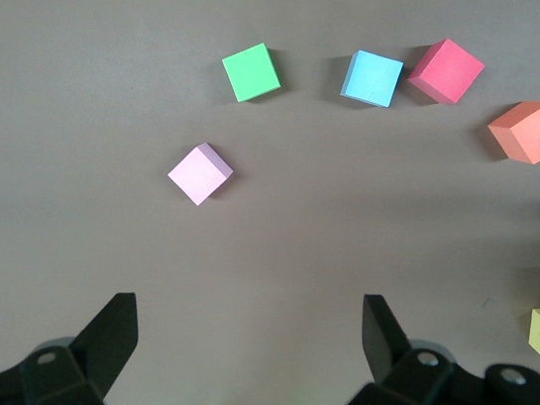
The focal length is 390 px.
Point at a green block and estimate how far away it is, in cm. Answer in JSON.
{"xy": [249, 68], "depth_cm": 50.9}
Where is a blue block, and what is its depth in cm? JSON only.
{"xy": [373, 75], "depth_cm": 50.3}
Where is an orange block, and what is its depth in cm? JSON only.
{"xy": [531, 132], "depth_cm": 50.3}
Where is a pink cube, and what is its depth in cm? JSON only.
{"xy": [447, 68], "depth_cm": 49.6}
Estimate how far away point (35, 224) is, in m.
0.629
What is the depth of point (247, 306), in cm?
63.6
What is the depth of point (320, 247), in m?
0.611
